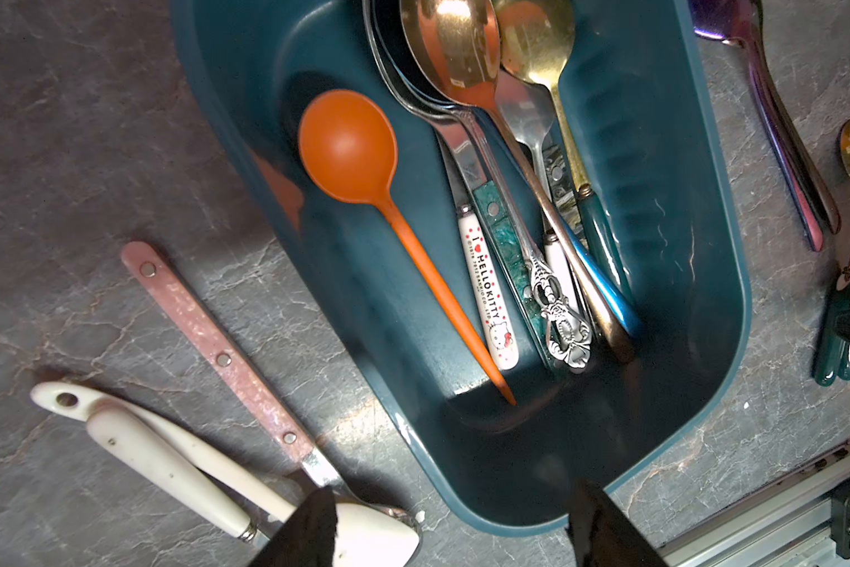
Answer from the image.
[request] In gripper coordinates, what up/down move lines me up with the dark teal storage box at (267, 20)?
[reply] 11.0 centimeters up
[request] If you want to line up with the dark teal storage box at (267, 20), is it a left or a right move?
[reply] left
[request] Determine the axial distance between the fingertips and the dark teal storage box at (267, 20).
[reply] ~11.0 centimeters
